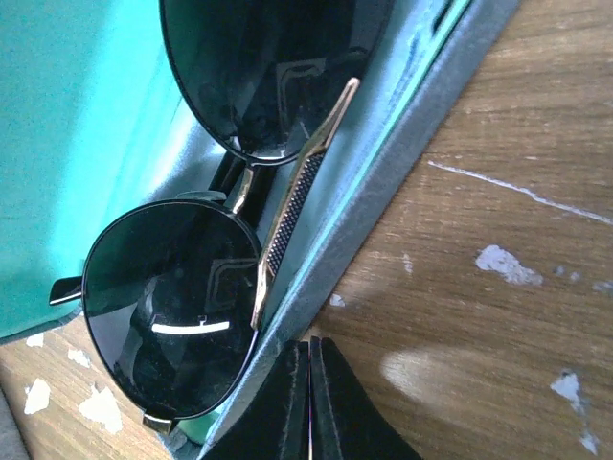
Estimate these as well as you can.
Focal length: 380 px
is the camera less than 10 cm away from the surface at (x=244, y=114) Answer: yes
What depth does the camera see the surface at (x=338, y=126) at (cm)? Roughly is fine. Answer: Approximately 8 cm.
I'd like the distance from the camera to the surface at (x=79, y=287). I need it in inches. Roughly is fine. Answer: Roughly 5 in from the viewpoint.
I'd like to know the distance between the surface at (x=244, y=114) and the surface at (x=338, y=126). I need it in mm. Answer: 22 mm
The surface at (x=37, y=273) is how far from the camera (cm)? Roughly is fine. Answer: The surface at (x=37, y=273) sits about 14 cm away.
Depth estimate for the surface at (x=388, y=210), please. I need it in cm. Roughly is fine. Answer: Looks like 9 cm.
